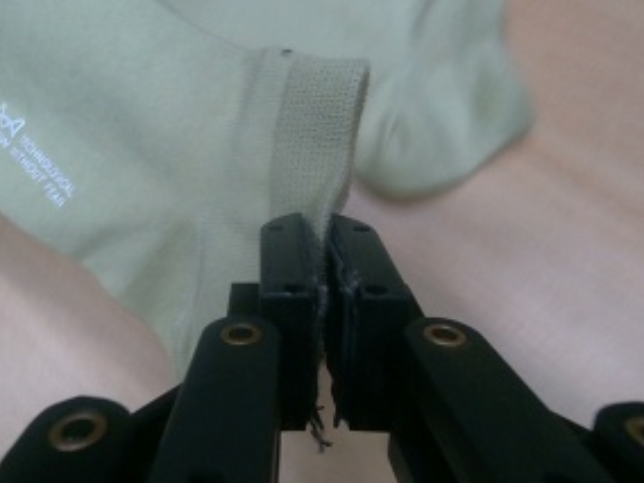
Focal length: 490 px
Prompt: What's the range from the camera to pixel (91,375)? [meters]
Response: 0.163 meters.

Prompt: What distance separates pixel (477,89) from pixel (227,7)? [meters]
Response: 0.113 meters.

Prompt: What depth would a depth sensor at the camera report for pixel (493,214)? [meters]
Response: 0.189 meters.

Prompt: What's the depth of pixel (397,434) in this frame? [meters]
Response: 0.078 meters.

